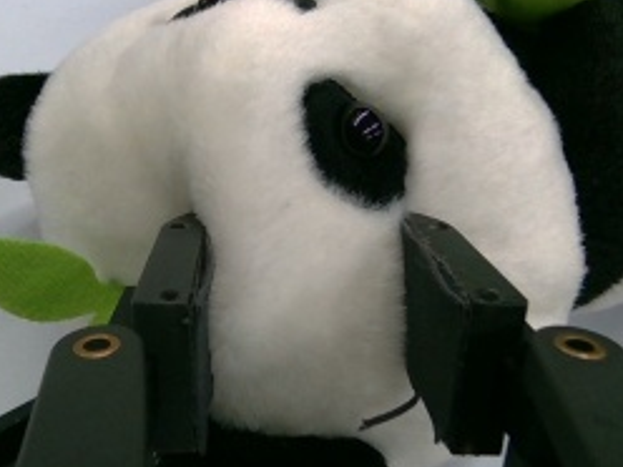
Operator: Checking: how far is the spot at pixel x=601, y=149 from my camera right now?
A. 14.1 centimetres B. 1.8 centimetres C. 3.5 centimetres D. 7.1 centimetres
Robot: A.
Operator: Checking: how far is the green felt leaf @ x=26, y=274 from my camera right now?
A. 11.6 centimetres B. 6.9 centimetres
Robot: A.
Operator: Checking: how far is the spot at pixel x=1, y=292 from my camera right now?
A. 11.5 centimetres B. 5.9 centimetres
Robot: A.
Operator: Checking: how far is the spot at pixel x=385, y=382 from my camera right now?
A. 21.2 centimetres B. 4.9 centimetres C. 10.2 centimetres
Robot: C.
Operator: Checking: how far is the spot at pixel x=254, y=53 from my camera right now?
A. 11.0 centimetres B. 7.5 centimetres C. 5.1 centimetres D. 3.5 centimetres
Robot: A.
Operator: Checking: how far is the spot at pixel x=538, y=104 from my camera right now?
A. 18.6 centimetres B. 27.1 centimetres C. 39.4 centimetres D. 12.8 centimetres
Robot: D.
